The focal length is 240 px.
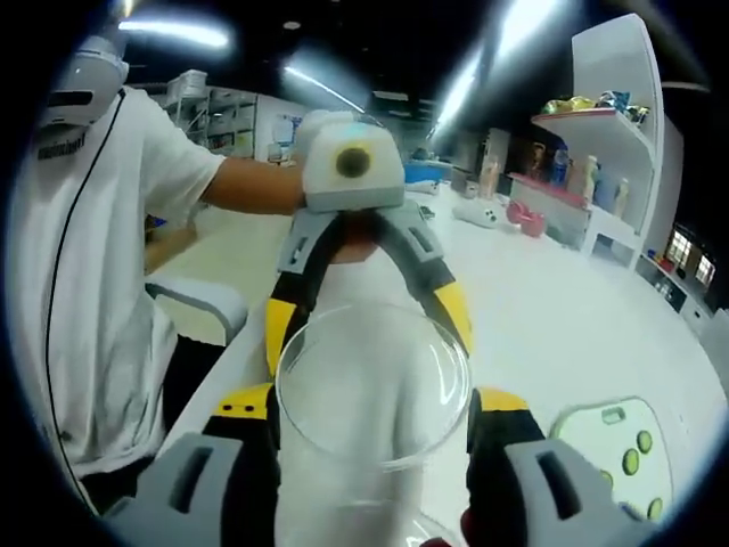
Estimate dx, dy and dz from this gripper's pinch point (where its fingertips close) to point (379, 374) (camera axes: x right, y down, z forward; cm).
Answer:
(-1.0, 0.9, 1.7)

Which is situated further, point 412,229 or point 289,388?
point 412,229

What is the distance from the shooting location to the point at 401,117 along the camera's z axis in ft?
17.717

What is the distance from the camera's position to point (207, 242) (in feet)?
6.696

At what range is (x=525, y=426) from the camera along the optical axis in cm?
6.1

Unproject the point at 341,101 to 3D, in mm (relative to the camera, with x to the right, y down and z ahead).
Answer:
(-968, -4642, 5206)

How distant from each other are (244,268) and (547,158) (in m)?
2.141

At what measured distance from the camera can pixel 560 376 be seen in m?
0.174

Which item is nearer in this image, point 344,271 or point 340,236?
point 340,236

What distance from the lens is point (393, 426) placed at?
0.120 metres

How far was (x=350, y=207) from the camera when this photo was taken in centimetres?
18.1

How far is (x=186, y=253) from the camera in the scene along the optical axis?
1.792 m

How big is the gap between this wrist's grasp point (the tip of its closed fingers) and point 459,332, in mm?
44

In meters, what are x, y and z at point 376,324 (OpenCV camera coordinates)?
(0.000, 0.034, 0.159)

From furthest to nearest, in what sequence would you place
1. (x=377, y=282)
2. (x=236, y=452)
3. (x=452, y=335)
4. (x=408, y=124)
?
(x=408, y=124) > (x=377, y=282) > (x=452, y=335) > (x=236, y=452)

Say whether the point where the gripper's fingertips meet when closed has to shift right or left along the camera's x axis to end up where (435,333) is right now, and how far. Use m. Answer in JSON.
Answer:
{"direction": "right", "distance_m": 0.026}

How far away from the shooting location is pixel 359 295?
26.7 centimetres

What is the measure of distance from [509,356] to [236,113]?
507.7 centimetres

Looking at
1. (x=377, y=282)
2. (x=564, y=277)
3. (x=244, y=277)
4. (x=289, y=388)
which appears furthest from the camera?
(x=244, y=277)

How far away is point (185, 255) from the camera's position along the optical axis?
5.746 feet

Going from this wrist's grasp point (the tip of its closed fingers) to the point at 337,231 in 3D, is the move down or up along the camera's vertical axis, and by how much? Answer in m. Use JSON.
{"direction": "up", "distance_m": 0.089}

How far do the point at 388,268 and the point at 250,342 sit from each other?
20.5 cm

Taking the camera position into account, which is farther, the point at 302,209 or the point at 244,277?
the point at 244,277

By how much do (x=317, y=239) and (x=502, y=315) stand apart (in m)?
0.228

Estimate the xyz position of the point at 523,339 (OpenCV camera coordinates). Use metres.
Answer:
(0.162, 0.072, 0.223)

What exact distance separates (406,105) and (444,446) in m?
6.898

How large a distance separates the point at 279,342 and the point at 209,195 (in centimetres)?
26.5
